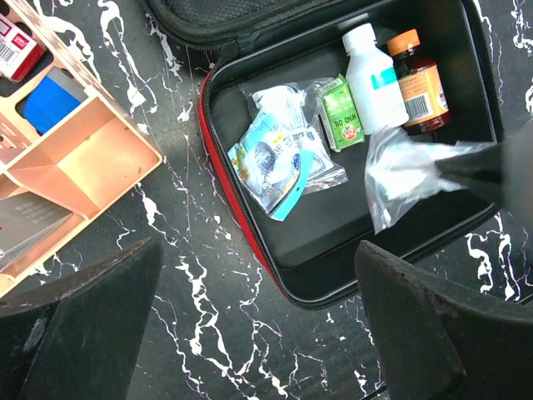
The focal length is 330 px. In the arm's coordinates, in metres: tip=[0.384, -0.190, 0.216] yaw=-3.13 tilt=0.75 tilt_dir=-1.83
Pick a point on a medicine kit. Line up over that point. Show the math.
Medicine kit: pixel (271, 45)
Where the gripper would land: (213, 191)
Gap right in the image ≈ 0.037 m
Gap up in the image ≈ 0.122 m
Image right, in the arm's axes = (cos(yaw), sin(yaw)) = (cos(-3.13), sin(-3.13)) = (-1.000, -0.012)
Image up, in the arm's axes = (-sin(yaw), cos(yaw)) = (0.012, -1.000)
Move = gap right × image right + gap up × image up = 0.037 × (-1.000, -0.012) + 0.122 × (0.012, -1.000) = (-0.036, -0.122) m
Target = tip + move = (0.384, -0.190) + (-0.036, -0.122) = (0.348, -0.312) m
Length of the move = √((-0.036)² + (-0.122)²) = 0.127 m
Lined up before the move (within 0.02 m)? 0.127 ≥ 0.02, so no
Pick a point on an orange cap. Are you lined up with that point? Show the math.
Orange cap: pixel (405, 41)
Where the gripper would land: (213, 191)
Gap right in the image ≈ 0.186 m
Gap up in the image ≈ 0.149 m
Image right, in the arm's axes = (cos(yaw), sin(yaw)) = (cos(-3.13), sin(-3.13)) = (-1.000, -0.012)
Image up, in the arm's axes = (-sin(yaw), cos(yaw)) = (0.012, -1.000)
Move = gap right × image right + gap up × image up = 0.186 × (-1.000, -0.012) + 0.149 × (0.012, -1.000) = (-0.184, -0.151) m
Target = tip + move = (0.384, -0.190) + (-0.184, -0.151) = (0.200, -0.341) m
Length of the move = √((-0.184)² + (-0.151)²) = 0.238 m
Lined up (within 0.02 m)? 0.238 ≥ 0.02, so no
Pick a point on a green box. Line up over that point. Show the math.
Green box: pixel (339, 116)
Where the gripper would land: (213, 191)
Gap right in the image ≈ 0.121 m
Gap up in the image ≈ 0.076 m
Image right, in the arm's axes = (cos(yaw), sin(yaw)) = (cos(-3.13), sin(-3.13)) = (-1.000, -0.012)
Image up, in the arm's axes = (-sin(yaw), cos(yaw)) = (0.012, -1.000)
Move = gap right × image right + gap up × image up = 0.121 × (-1.000, -0.012) + 0.076 × (0.012, -1.000) = (-0.120, -0.077) m
Target = tip + move = (0.384, -0.190) + (-0.120, -0.077) = (0.264, -0.267) m
Length of the move = √((-0.120)² + (-0.077)²) = 0.143 m
Lined up before the move (within 0.02 m)? 0.143 ≥ 0.02, so no
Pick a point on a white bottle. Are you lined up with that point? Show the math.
White bottle: pixel (371, 75)
Where the gripper would land: (213, 191)
Gap right in the image ≈ 0.144 m
Gap up in the image ≈ 0.112 m
Image right, in the arm's axes = (cos(yaw), sin(yaw)) = (cos(-3.13), sin(-3.13)) = (-1.000, -0.012)
Image up, in the arm's axes = (-sin(yaw), cos(yaw)) = (0.012, -1.000)
Move = gap right × image right + gap up × image up = 0.144 × (-1.000, -0.012) + 0.112 × (0.012, -1.000) = (-0.143, -0.114) m
Target = tip + move = (0.384, -0.190) + (-0.143, -0.114) = (0.241, -0.304) m
Length of the move = √((-0.143)² + (-0.114)²) = 0.183 m
Lined up (within 0.02 m)? 0.183 ≥ 0.02, so no
